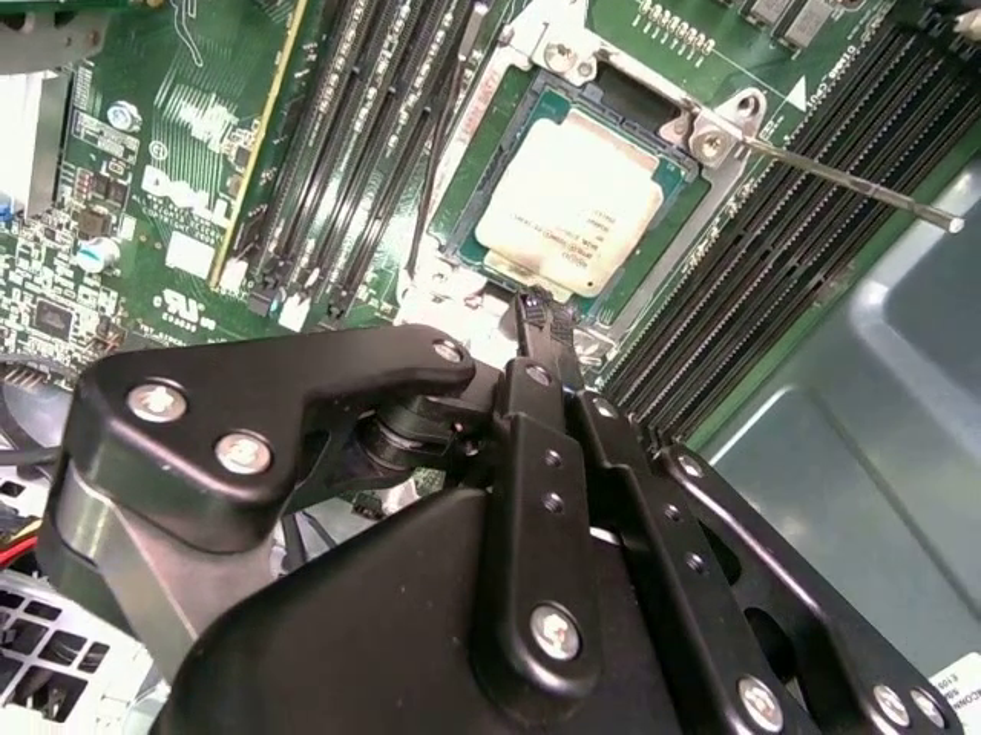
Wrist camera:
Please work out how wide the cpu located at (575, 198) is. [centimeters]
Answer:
The cpu located at (575, 198): about 4.3 centimeters.
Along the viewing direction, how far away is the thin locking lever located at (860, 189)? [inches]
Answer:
About 4.7 inches.
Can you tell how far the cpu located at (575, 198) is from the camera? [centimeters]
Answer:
Estimated at 16.7 centimeters.
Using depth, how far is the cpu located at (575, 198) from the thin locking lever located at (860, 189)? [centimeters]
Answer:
The distance is about 7.0 centimeters.
